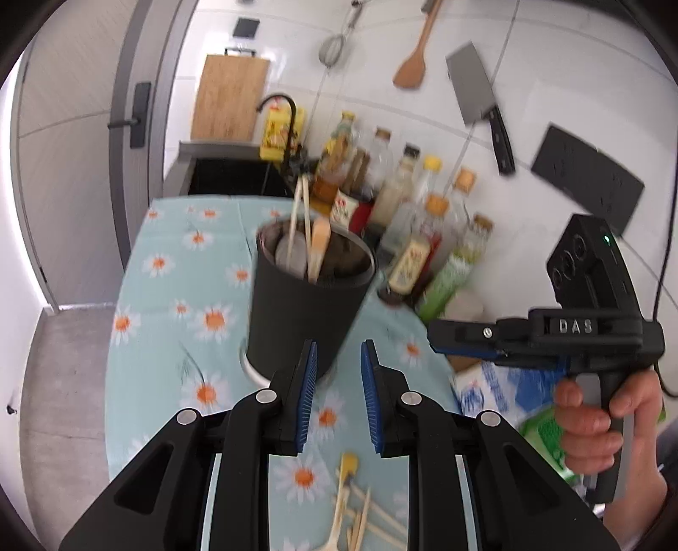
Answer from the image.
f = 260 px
the wooden spatula at x=320, y=250 depth (from camera) = 257mm
the small spoon at x=345, y=488/the daisy-print tablecloth at x=170, y=271 closer to camera = The small spoon
more distant of the black utensil holder at x=303, y=305 / the sink at x=233, y=174 = The sink
